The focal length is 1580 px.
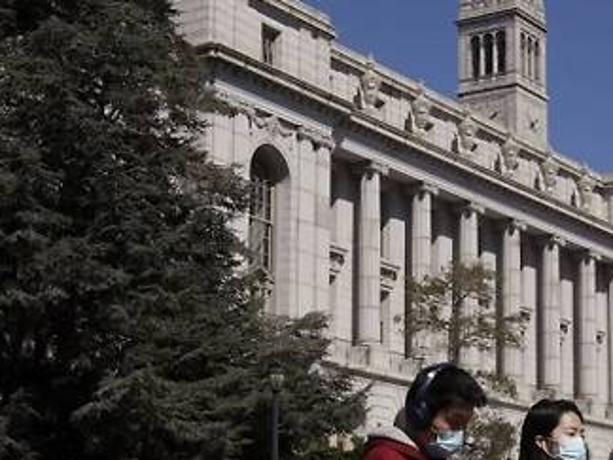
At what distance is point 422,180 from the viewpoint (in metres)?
72.4

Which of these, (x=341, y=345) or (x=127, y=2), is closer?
(x=127, y=2)

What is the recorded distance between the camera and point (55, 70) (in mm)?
31087

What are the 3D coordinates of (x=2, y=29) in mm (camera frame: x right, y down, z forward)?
(-6413, -4241, 33891)

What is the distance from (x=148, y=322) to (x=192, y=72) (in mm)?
6836

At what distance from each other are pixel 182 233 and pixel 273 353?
5.00 meters

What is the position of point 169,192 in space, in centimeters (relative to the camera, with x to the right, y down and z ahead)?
(-310, -85, 3598)

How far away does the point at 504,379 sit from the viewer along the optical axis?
196 feet

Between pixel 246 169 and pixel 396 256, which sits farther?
pixel 396 256

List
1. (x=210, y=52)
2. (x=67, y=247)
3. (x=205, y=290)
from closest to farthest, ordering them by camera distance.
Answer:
(x=67, y=247) → (x=205, y=290) → (x=210, y=52)

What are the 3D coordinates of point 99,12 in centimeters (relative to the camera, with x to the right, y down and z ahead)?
(-436, -459, 3369)

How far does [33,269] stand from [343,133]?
36.7 metres

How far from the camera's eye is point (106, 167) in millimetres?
32349

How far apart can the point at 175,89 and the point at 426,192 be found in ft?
128

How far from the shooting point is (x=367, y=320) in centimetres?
6733

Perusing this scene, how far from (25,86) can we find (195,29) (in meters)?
25.9

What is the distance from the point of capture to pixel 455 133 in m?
77.7

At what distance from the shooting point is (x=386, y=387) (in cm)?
6599

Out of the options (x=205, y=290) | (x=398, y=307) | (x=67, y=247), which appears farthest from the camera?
(x=398, y=307)

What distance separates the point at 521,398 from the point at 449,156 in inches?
501

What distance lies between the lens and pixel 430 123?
74.9 metres

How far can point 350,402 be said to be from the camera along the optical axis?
41888 mm
